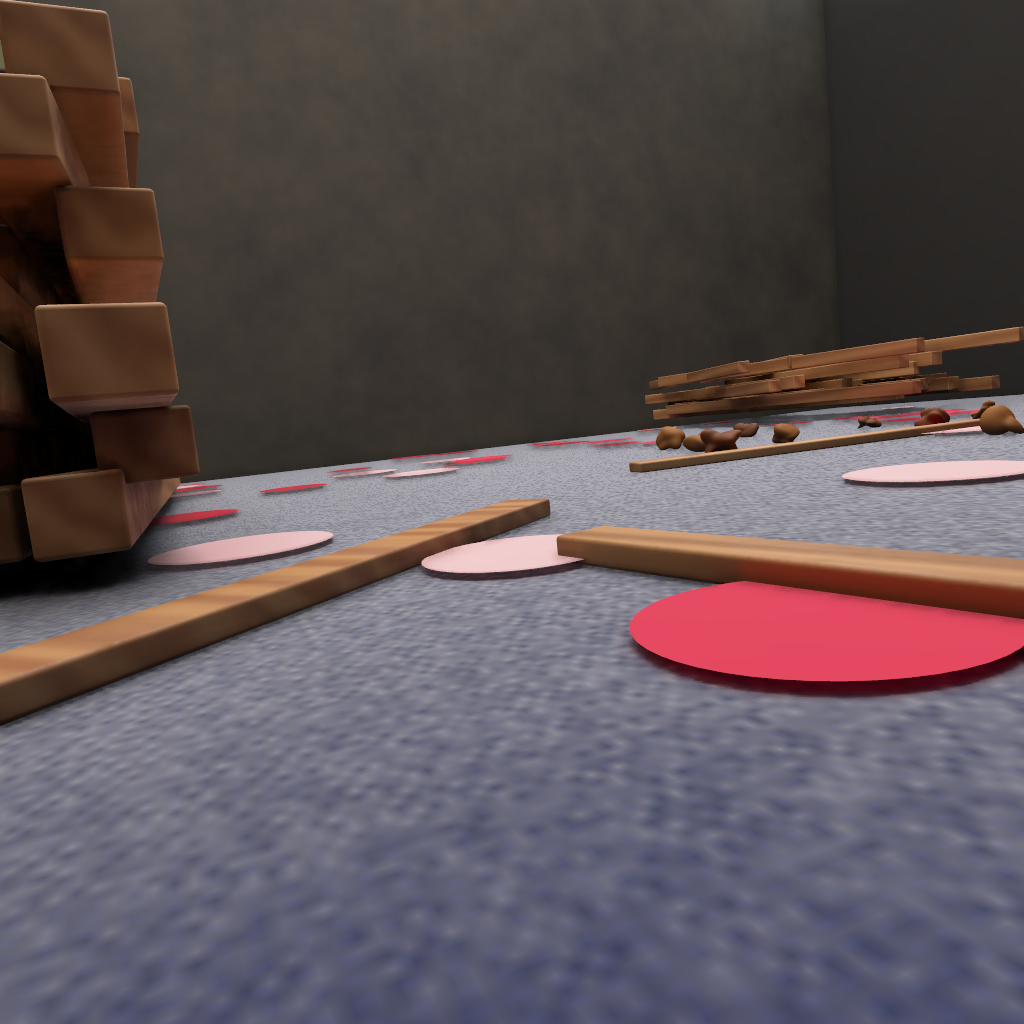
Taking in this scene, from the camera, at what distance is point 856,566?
34.0 cm

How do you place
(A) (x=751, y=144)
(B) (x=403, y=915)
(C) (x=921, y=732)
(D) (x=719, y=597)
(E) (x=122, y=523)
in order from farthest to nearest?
(A) (x=751, y=144)
(E) (x=122, y=523)
(D) (x=719, y=597)
(C) (x=921, y=732)
(B) (x=403, y=915)

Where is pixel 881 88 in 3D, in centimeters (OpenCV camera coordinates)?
(174.0, -199.4, 361.6)

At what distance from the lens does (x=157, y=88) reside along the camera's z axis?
2.727 m

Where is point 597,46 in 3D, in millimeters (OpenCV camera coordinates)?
(377, -2050, 3382)

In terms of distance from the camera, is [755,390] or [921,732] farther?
[755,390]

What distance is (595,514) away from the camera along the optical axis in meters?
0.735

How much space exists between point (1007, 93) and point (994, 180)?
0.324m

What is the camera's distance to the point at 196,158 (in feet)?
9.159

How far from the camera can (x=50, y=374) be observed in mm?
492

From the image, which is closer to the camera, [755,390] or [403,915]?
[403,915]

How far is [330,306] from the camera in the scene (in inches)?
118.62

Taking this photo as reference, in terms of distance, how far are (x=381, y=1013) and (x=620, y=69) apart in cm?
392.8

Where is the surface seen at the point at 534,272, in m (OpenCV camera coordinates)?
(0.098, -1.042, 3.340)

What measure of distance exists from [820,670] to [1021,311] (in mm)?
3642

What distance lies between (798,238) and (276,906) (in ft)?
14.036

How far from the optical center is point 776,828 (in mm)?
173

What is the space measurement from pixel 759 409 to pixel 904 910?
273.2 centimetres

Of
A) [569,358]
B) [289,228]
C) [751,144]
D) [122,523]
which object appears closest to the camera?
[122,523]

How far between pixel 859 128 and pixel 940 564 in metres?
4.203

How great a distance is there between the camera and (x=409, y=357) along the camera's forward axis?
315.0cm

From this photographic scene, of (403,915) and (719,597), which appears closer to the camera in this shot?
(403,915)

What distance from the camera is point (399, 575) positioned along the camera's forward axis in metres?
0.526
